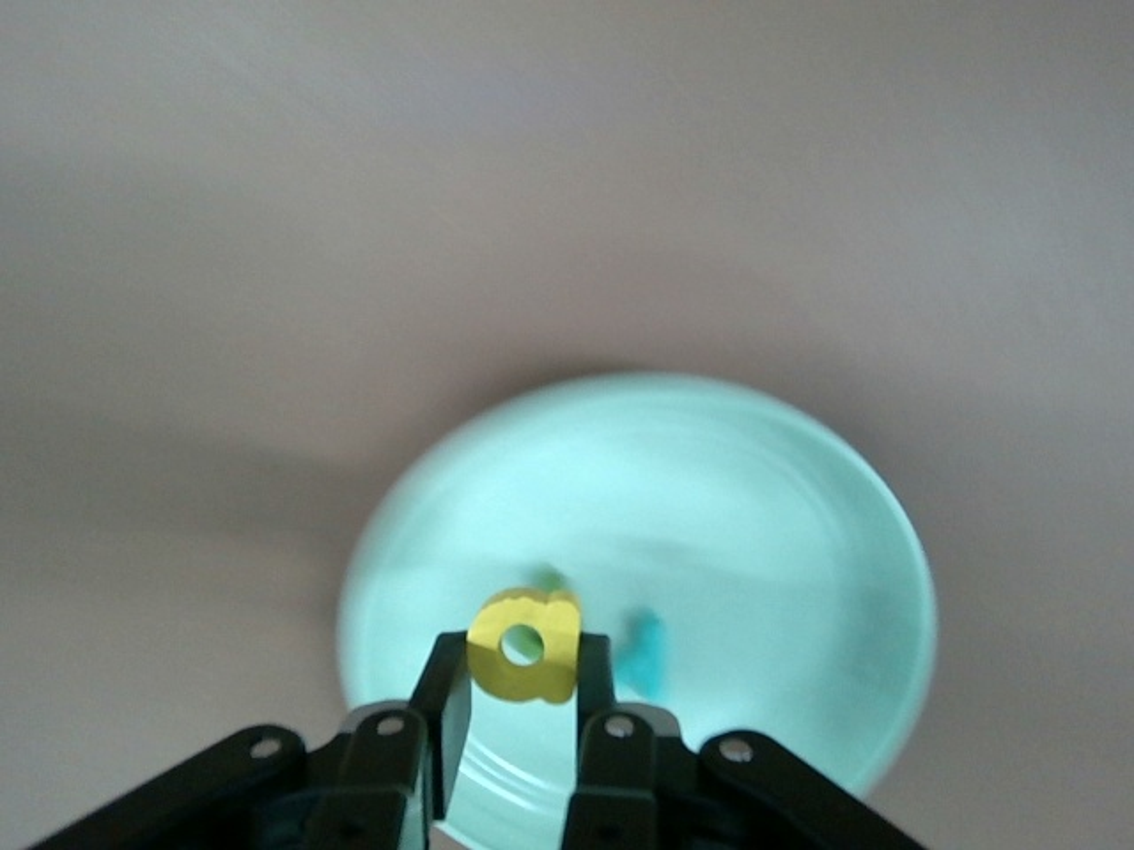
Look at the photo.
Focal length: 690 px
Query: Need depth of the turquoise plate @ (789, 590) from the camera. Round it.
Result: approximately 25cm
